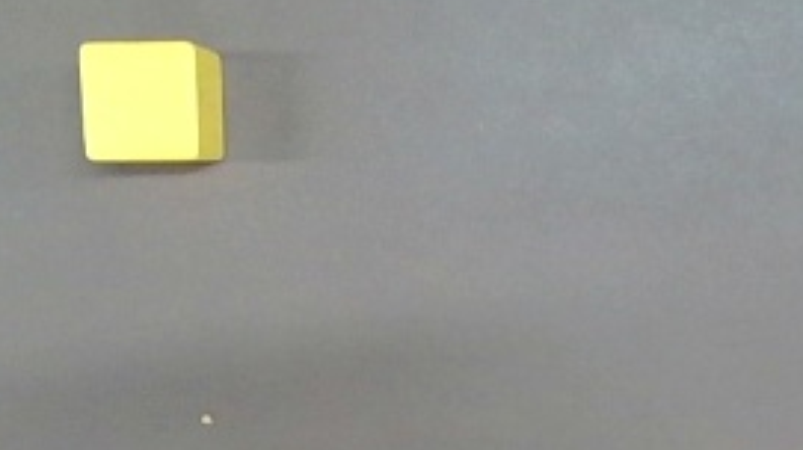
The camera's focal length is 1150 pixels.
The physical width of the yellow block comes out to two inches.
